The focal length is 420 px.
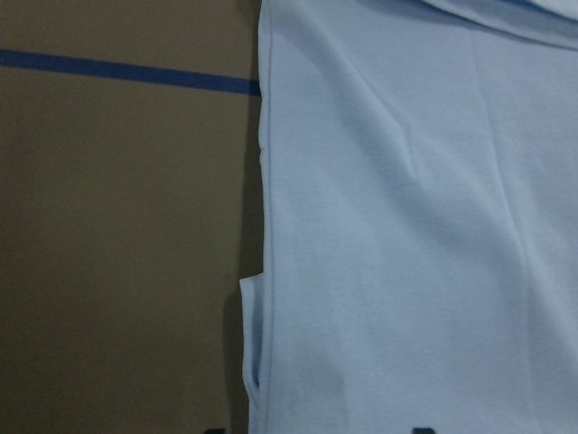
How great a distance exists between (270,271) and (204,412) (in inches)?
2.63

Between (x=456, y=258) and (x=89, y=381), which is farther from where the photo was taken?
(x=456, y=258)

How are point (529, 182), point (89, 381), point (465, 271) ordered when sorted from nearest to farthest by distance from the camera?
point (89, 381) → point (465, 271) → point (529, 182)

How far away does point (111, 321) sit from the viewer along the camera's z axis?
0.185 metres

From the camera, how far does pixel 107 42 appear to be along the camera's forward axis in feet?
0.743

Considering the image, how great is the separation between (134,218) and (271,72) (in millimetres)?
110

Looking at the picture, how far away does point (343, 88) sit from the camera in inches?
9.57

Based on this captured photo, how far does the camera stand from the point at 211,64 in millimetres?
234

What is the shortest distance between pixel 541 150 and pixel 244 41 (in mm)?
190

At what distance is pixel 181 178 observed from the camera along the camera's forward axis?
0.211 meters

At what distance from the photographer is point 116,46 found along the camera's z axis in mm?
227

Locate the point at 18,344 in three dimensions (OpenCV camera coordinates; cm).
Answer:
(-11.4, 5.3, 17.6)

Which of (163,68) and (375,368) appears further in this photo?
(163,68)

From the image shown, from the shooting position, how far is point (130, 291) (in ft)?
0.625

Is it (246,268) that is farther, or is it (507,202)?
(507,202)

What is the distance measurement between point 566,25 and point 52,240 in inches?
13.89

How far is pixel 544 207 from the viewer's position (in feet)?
0.800

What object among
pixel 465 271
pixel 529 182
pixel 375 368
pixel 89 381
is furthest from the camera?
pixel 529 182

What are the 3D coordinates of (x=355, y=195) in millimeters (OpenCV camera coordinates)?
(35, -13, 224)

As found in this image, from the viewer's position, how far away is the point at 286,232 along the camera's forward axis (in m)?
0.209

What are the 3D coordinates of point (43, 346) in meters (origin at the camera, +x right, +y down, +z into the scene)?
(-0.104, 0.054, 0.178)

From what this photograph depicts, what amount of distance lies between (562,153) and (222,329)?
0.228 m
